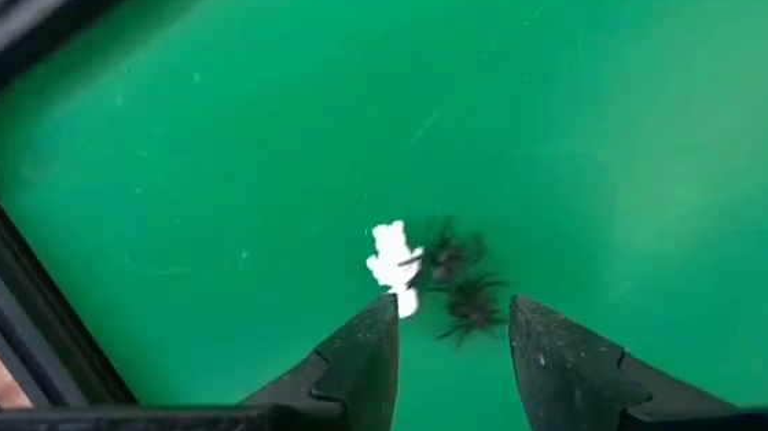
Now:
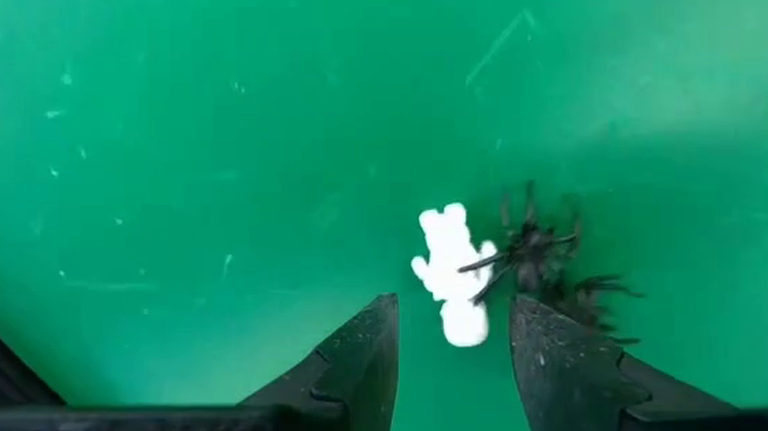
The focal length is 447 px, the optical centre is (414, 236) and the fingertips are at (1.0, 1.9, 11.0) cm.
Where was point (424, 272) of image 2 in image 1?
[372, 264]
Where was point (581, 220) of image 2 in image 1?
[483, 239]
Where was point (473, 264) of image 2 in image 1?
[407, 260]
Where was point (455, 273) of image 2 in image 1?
[396, 267]
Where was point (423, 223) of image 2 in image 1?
[375, 232]
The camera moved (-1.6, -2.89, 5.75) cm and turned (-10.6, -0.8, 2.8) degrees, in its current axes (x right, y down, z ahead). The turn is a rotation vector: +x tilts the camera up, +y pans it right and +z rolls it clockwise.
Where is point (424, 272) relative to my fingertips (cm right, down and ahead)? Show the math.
Same point in image 1: (372, 264)
Lens distortion: small
Without the rotation = (372, 264) rotated by (10.6, 0.8, -2.8) degrees = (377, 183)
Parallax in y = 183 - 272 = -89 px
Pixels from centre = 183 - 236 = -53 px
Depth = (focal length * move down - pixels from centre * move ahead) / parallax = (447 * (-2.89) - (-53) * 5.75) / (-89) = (-1291.83 - (-304.75)) / (-89) = -987.08 / (-89) = 11.1 cm
Right of the camera = (x - centre x) * depth / focal length = (424 - 414) * 11.1 / 447 = 0.2 cm
Down from the camera = (y - centre y) * depth / focal length = (272 - 236) * 11.1 / 447 = 0.9 cm
Offset = (right, down, depth) - fingertips = (0.2, 0.9, 11.1) - (1.0, 1.9, 11.0) = (-0.8, -1.0, 0.1) cm
If I closed now, would that point be between the fingertips? yes
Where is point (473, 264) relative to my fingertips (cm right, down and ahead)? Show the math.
Same point in image 1: (407, 260)
Lens distortion: small
Without the rotation = (407, 260) rotated by (10.6, 0.8, -2.8) degrees = (412, 177)
Parallax in y = 177 - 264 = -87 px
Pixels from centre = 177 - 236 = -59 px
Depth = (focal length * move down - pixels from centre * move ahead) / parallax = (447 * (-2.89) - (-59) * 5.75) / (-87) = (-1291.83 - (-339.25)) / (-87) = -952.58 / (-87) = 10.9 cm
Right of the camera = (x - centre x) * depth / focal length = (473 - 414) * 10.9 / 447 = 1.4 cm
Down from the camera = (y - centre y) * depth / focal length = (264 - 236) * 10.9 / 447 = 0.7 cm
Offset = (right, down, depth) - fingertips = (1.4, 0.7, 10.9) - (1.0, 1.9, 11.0) = (0.4, -1.2, -0.1) cm
If I closed now, would that point be between the fingertips? maybe
